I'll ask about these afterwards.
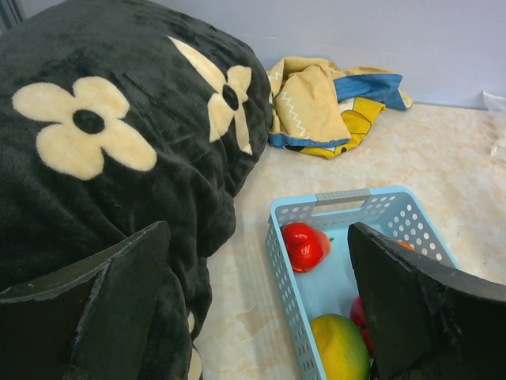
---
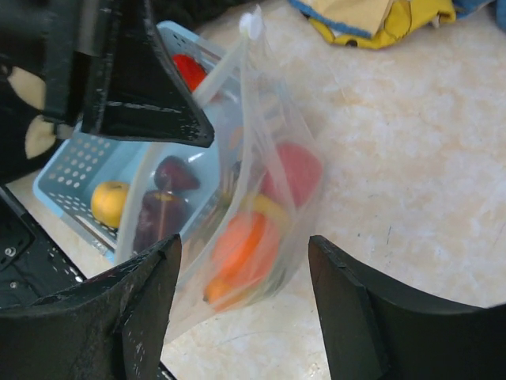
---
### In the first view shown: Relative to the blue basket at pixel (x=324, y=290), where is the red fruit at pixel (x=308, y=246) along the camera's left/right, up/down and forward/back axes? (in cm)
2.5 cm left, 6.4 cm up and 2.4 cm back

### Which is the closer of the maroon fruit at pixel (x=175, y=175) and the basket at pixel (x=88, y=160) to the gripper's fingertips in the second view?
the maroon fruit

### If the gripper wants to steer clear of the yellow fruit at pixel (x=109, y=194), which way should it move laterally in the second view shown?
right

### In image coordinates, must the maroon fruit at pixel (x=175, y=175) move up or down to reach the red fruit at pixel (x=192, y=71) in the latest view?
up

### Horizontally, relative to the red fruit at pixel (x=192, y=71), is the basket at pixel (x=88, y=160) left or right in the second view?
left

